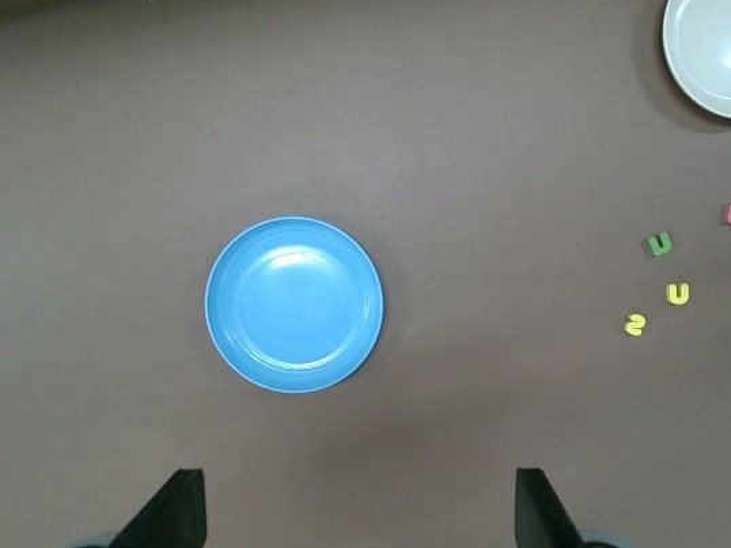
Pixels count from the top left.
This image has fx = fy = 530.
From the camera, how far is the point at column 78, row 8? 60.7 centimeters
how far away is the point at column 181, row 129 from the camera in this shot 61.0 centimeters
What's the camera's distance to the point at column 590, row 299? 60.7 centimeters
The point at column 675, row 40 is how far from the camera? 57.9 centimeters
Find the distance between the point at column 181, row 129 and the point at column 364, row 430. 40.6 centimeters
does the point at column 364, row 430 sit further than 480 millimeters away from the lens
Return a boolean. true
